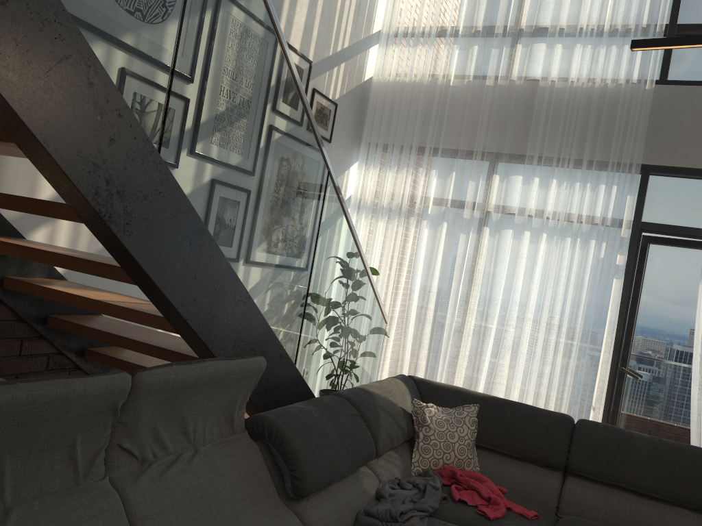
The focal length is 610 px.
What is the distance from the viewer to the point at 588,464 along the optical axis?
2966 millimetres

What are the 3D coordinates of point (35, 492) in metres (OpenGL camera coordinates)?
(-0.73, -0.53, -1.41)

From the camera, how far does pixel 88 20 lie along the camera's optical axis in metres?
1.51

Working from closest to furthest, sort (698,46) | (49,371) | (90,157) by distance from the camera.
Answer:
(90,157) < (698,46) < (49,371)

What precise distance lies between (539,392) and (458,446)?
77.9 inches

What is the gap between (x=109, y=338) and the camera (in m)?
2.71

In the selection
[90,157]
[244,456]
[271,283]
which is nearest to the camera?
[90,157]

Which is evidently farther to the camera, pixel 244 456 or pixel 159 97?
pixel 244 456

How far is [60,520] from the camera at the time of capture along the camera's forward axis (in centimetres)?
140

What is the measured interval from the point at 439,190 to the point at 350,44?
1.44m

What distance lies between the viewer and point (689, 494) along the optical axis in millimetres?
2778

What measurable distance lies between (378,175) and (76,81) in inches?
158

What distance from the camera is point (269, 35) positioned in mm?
2189

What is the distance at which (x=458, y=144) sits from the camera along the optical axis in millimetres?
5181

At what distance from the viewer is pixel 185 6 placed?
5.92 ft

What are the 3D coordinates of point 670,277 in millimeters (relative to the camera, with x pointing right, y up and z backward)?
(2498, -115, -4749)

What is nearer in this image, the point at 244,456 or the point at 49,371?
the point at 244,456

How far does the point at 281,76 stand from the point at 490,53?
333 centimetres

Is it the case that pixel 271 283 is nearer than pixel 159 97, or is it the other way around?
pixel 159 97

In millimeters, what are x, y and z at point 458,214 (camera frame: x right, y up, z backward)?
(912, 414, -5137)

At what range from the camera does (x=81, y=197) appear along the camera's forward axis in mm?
1543

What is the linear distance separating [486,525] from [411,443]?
2.38ft

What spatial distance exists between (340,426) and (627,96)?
11.6 ft
